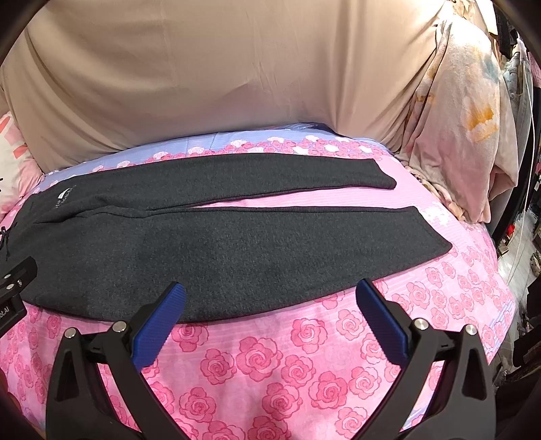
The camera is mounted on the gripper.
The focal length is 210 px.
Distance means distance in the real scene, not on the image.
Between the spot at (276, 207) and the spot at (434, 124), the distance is 50.7 centimetres.
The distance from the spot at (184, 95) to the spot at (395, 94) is 56.6 centimetres.
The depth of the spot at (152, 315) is 7.5 centimetres.
